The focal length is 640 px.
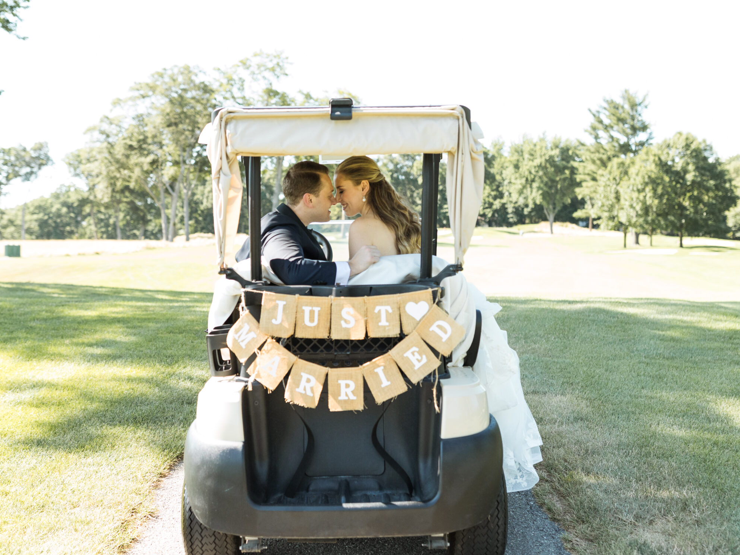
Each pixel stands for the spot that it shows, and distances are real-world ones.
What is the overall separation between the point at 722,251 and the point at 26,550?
3940cm

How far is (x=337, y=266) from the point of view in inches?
98.1

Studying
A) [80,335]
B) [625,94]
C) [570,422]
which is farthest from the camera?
[625,94]

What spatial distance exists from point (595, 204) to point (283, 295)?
48688mm

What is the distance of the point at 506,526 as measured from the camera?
2.53 m

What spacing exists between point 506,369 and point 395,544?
3.30 feet

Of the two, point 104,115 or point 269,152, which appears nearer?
point 269,152

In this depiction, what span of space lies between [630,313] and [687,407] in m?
3.63

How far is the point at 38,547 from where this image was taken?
101 inches

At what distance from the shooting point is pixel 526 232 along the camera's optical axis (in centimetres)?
5636

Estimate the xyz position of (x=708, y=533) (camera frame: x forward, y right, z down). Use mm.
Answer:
(2788, 1426, 1083)

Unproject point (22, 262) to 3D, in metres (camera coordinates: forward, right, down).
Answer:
(28.84, -16.25, -0.69)

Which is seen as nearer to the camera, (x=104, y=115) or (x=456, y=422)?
(x=456, y=422)

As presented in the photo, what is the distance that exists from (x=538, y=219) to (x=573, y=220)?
6448mm

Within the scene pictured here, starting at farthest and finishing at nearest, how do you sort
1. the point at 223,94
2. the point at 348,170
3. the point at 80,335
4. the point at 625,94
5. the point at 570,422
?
1. the point at 625,94
2. the point at 223,94
3. the point at 80,335
4. the point at 570,422
5. the point at 348,170

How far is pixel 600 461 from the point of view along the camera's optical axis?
12.0 feet

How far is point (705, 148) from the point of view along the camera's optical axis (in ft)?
136

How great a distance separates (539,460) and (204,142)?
226cm

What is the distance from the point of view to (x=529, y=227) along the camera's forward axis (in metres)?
59.4

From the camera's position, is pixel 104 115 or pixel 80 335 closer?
pixel 80 335

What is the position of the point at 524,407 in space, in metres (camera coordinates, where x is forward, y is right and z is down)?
(3.38, 0.80, 0.68)

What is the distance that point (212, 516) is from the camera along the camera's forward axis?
7.44 ft

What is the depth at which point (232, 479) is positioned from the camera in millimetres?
2235
